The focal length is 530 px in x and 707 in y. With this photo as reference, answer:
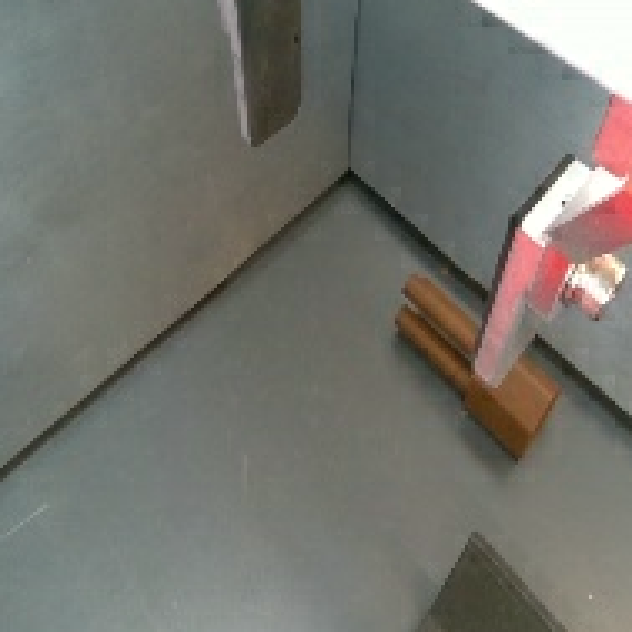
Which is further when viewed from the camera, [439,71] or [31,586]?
[439,71]

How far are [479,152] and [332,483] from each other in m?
0.194

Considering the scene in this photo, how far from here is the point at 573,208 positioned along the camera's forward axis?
0.099 metres

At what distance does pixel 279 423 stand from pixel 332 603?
0.283 ft

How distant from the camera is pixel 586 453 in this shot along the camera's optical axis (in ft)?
0.992

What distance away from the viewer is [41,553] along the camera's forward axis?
28.6 centimetres

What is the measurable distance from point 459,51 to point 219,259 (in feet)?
0.655

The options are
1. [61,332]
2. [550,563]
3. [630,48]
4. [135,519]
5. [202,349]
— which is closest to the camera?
[630,48]

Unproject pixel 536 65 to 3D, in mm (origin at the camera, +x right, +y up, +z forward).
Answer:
(144, 123, 336)

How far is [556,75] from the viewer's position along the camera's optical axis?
32.9 cm

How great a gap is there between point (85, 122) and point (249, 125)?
0.194m

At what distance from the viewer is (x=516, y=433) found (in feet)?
0.941

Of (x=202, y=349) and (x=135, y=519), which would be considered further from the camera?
(x=202, y=349)

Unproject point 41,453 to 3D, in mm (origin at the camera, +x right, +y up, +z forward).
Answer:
(-162, -61, 314)

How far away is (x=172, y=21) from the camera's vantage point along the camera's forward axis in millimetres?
339

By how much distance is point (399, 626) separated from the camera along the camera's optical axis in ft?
0.860

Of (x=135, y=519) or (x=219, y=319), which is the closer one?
(x=135, y=519)

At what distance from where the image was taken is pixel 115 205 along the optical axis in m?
0.327

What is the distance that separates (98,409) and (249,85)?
22.5cm

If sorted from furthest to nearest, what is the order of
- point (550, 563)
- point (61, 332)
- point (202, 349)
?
point (202, 349), point (61, 332), point (550, 563)

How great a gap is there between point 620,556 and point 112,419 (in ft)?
0.976

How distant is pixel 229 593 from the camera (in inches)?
10.75

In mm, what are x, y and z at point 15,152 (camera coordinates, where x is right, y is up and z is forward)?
(-170, 69, 301)
